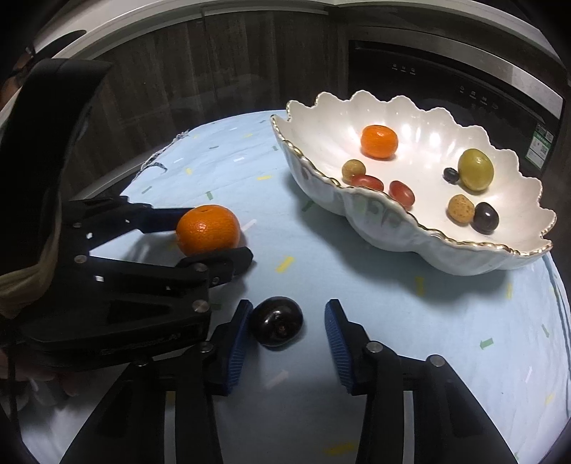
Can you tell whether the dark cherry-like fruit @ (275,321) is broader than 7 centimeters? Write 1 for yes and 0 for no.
0

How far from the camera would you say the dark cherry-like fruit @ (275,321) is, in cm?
10.4 centimeters

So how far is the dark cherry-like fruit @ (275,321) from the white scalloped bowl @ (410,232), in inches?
3.0 inches

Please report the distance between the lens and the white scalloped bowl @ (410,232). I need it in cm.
8.9 centimeters

